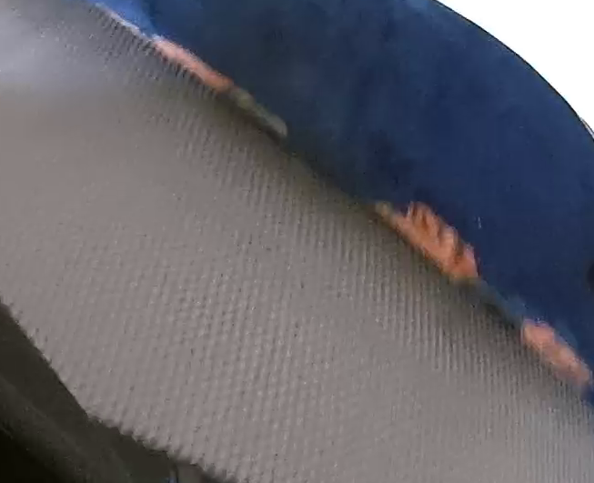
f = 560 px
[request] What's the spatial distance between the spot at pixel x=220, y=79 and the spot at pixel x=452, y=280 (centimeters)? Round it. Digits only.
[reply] 19
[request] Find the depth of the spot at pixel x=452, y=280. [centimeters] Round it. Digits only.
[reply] 33
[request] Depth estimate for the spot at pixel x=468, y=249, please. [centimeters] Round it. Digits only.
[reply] 31
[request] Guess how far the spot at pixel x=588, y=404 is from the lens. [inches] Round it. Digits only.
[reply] 12
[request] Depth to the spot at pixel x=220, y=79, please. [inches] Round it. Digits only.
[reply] 14
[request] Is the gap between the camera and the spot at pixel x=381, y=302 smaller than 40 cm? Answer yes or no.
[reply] yes
